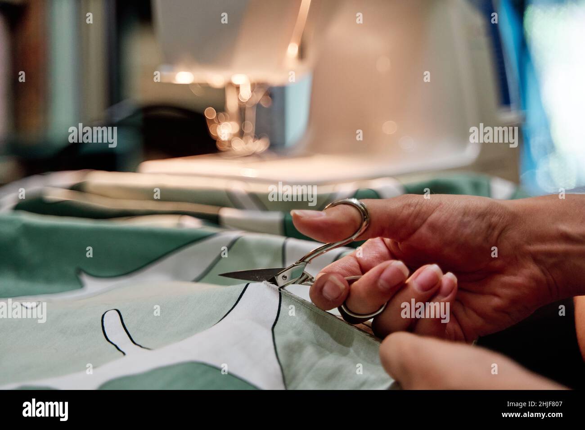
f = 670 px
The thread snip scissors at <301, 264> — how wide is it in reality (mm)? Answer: Approx. 56mm.
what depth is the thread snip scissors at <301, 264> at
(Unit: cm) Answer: Approx. 31.4cm.
